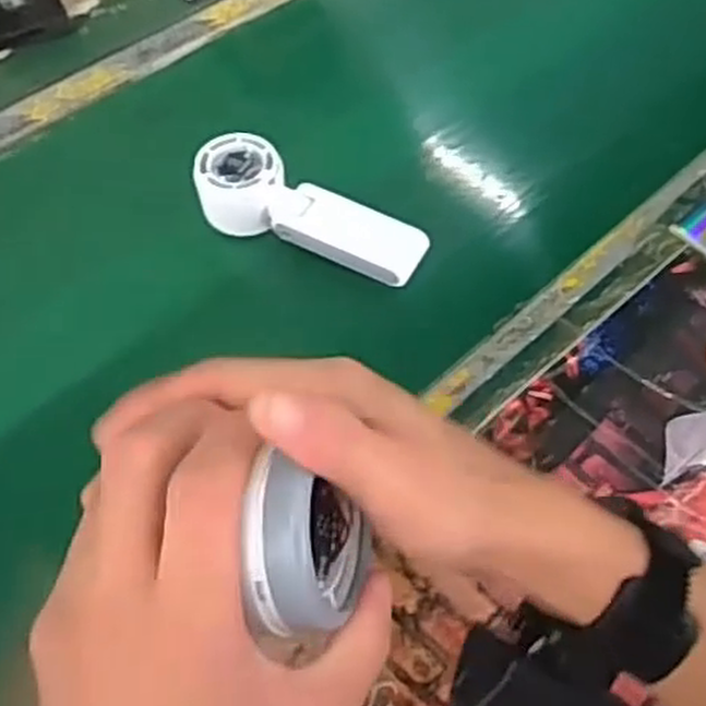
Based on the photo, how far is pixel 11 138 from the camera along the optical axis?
28.50 inches

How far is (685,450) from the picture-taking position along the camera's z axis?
18.91 inches

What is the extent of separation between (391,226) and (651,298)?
0.188 m

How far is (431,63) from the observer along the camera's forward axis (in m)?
2.135

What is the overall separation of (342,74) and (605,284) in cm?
180.9

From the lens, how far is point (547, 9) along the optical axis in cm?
190.7

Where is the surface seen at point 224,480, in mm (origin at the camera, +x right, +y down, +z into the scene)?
(-32, 33, 239)

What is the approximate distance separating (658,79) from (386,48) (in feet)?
2.353

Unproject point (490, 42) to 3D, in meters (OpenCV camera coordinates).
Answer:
(0.342, -0.774, 2.025)

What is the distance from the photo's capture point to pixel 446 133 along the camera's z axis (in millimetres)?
2221

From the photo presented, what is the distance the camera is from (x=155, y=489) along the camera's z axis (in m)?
0.241

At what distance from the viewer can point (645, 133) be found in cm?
186.5

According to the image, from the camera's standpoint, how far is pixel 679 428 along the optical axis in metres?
0.486

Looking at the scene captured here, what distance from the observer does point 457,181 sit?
2212 mm

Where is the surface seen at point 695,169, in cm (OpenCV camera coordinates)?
(25.9, -13.9, 59.7)

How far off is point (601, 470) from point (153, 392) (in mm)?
298
